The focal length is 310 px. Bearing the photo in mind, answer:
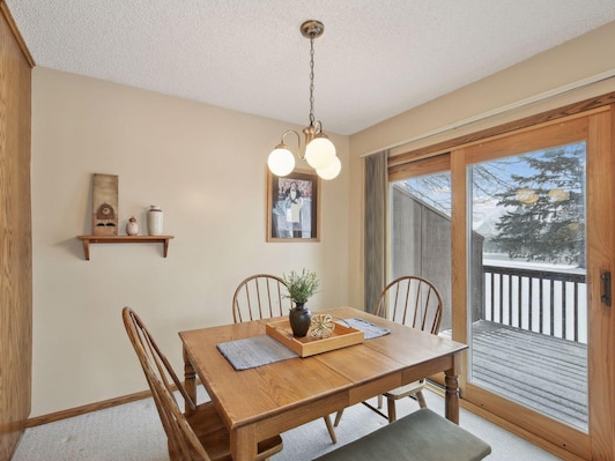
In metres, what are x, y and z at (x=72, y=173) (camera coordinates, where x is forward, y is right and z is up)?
(2.20, -1.70, 0.41)

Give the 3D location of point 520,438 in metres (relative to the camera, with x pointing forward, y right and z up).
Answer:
(2.04, 1.38, -1.35)

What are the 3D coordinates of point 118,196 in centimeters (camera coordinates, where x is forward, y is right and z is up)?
(234, -145, 25)

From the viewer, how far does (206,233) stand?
273cm

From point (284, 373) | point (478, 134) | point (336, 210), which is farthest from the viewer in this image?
point (336, 210)

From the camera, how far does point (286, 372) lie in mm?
1270

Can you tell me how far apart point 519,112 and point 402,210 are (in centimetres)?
127

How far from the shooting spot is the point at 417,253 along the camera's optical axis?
2.99 m

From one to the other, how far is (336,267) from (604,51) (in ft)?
8.57

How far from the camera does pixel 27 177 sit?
2000mm

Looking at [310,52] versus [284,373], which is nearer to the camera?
[284,373]

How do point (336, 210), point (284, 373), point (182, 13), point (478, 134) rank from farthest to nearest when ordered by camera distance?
point (336, 210), point (478, 134), point (182, 13), point (284, 373)

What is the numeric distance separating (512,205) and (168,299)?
2721 mm

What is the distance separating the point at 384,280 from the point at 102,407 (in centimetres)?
260

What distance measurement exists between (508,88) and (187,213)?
2.58 meters

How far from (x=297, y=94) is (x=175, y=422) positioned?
2.38 metres

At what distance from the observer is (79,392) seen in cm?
219

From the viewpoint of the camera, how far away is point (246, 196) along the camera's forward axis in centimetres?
294

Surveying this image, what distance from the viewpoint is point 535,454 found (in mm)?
1894

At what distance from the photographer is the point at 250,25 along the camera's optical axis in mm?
1745

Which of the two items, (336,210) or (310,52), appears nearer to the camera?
(310,52)

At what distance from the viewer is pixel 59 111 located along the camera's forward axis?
2.16 meters

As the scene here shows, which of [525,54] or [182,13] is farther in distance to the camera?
[525,54]
